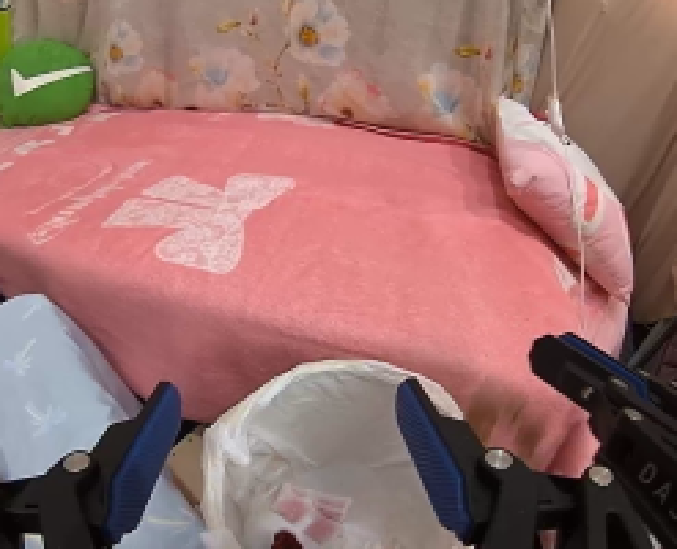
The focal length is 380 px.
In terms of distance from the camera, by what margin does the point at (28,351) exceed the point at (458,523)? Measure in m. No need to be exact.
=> 0.24
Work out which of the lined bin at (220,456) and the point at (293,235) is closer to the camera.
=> lined bin at (220,456)
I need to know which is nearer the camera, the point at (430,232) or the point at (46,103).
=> point at (430,232)
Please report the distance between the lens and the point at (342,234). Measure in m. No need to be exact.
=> 0.50
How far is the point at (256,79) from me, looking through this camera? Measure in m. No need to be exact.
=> 0.87
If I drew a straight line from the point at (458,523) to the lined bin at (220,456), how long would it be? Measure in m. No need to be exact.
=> 0.24
